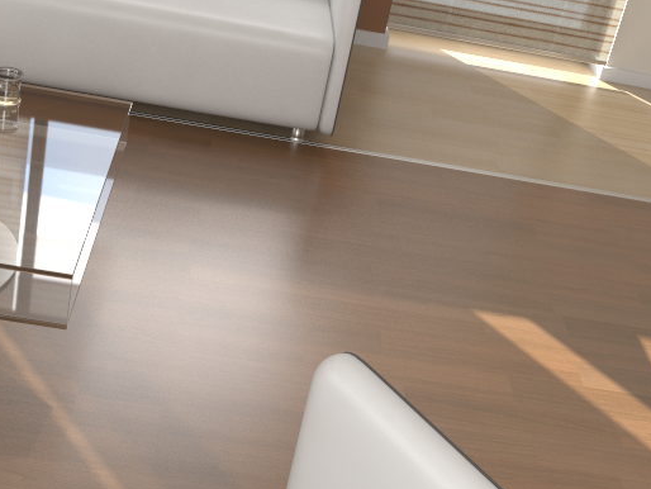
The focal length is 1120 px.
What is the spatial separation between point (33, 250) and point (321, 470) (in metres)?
0.97

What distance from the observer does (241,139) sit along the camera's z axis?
3630mm

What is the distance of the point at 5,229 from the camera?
2287mm

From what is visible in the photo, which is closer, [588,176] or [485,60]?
[588,176]

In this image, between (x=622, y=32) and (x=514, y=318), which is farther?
(x=622, y=32)

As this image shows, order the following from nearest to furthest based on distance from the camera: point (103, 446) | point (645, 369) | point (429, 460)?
point (429, 460), point (103, 446), point (645, 369)

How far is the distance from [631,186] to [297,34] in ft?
4.31

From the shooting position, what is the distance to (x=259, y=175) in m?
3.43

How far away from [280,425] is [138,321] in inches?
17.9

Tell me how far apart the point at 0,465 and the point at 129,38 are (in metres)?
1.69

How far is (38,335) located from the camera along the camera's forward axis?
8.23 feet

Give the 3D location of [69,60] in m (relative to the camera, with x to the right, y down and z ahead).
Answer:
(-0.81, -0.58, 3.48)

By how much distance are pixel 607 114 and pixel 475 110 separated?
0.62 m

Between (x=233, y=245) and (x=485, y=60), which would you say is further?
(x=485, y=60)

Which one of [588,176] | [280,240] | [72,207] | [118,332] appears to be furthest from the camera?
[588,176]

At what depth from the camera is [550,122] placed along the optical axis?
4.34 meters

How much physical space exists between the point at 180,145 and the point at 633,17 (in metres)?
2.31

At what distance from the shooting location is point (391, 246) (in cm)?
320

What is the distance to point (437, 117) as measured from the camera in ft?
13.6

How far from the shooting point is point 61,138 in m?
2.70

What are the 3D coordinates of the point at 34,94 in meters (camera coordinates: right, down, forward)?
(-0.76, -0.39, 2.89)

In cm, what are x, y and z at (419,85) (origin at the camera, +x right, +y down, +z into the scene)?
(37, -63, 442)

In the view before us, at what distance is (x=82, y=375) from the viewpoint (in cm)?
242
